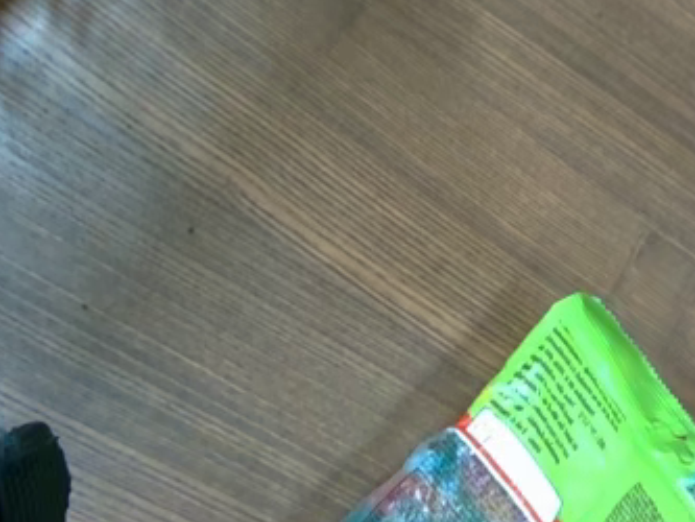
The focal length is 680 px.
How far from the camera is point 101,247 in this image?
25.2cm

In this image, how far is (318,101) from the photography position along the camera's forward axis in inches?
10.80

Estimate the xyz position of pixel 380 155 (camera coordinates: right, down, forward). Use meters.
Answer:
(0.014, -0.044, 0.278)

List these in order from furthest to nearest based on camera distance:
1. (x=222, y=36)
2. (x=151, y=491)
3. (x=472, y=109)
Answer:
1. (x=472, y=109)
2. (x=222, y=36)
3. (x=151, y=491)

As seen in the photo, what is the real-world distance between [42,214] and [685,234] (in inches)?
10.74

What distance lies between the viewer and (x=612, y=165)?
0.30m

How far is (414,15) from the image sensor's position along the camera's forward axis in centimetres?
28.8

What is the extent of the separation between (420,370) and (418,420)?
19 millimetres

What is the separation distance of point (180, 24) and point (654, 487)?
26.7 centimetres

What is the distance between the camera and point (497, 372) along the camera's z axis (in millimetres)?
279

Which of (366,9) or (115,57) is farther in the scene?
(366,9)

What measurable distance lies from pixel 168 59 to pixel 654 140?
0.22m

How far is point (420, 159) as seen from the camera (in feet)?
0.92

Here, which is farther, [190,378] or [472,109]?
[472,109]

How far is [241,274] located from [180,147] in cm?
5.3

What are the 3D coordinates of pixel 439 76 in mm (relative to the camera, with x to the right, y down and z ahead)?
(40, -80, 287)

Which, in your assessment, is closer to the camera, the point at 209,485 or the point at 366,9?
the point at 209,485

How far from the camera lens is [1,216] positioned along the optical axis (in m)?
0.25

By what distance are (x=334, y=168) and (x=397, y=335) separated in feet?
0.23

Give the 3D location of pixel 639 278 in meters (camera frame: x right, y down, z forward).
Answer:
(0.133, 0.008, 0.299)

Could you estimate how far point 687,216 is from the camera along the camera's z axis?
1.010 feet

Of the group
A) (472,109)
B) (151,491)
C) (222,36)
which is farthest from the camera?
(472,109)

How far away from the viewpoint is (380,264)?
273 millimetres
